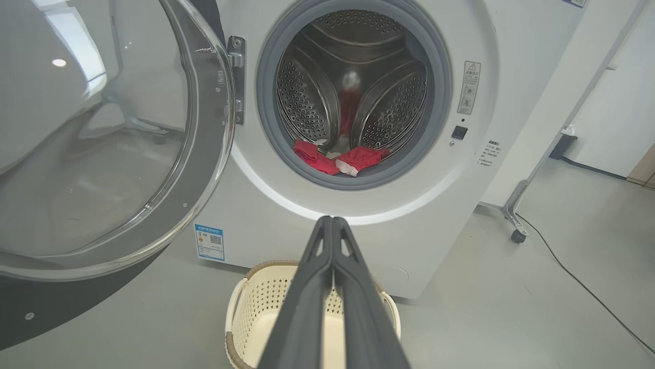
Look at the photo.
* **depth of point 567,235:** 1146 millimetres.
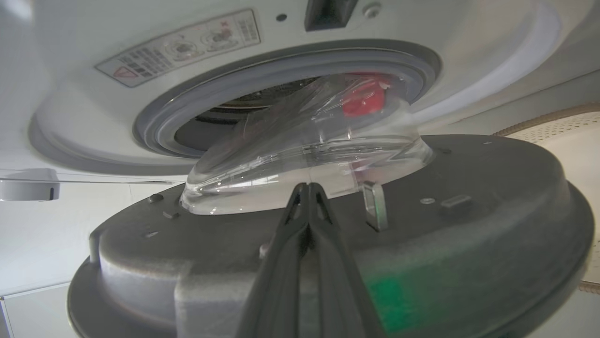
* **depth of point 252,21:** 102 millimetres.
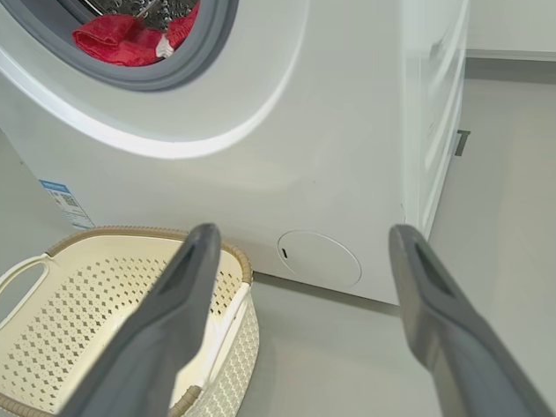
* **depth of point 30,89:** 549 millimetres.
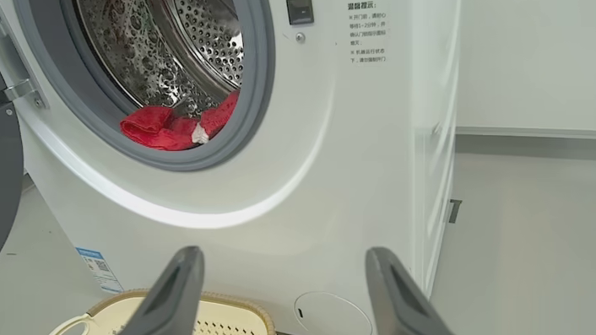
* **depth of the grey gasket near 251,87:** 430 millimetres.
